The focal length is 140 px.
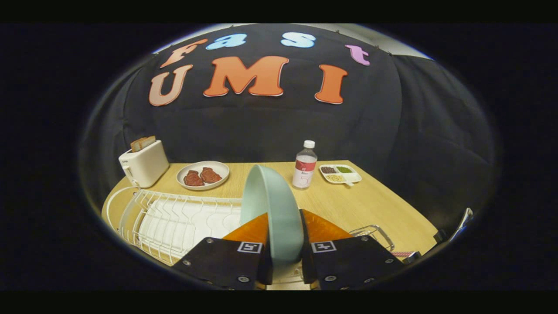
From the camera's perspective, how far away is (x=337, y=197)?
16.02 inches

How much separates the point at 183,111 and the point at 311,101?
614 millimetres

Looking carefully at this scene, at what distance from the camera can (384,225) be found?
0.936 ft

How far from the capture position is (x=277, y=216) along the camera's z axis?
95 mm

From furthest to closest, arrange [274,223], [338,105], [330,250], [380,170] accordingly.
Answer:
[380,170]
[338,105]
[274,223]
[330,250]

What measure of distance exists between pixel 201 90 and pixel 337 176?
0.714m

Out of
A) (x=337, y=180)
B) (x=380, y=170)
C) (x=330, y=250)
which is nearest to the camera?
(x=330, y=250)

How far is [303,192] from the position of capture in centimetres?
42.6

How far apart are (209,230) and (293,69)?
2.401ft

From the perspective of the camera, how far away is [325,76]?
53.5cm

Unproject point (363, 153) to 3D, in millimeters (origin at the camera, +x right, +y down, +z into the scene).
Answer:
(491, -63, 762)

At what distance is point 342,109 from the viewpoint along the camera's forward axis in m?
0.628

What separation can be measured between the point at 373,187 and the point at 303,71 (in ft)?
2.098

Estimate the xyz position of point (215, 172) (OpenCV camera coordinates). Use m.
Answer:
(-0.247, 0.039, 0.491)

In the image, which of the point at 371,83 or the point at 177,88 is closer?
the point at 177,88

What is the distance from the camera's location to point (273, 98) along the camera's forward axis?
565 mm

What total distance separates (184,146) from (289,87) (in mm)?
607

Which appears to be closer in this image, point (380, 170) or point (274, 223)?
point (274, 223)

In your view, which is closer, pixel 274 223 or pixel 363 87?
pixel 274 223

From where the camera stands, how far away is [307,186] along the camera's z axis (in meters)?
0.438

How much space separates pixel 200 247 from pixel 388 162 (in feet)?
3.425

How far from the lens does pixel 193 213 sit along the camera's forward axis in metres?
0.291

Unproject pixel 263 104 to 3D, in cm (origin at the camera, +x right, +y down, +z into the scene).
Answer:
(-8.0, -29.2, 57.2)
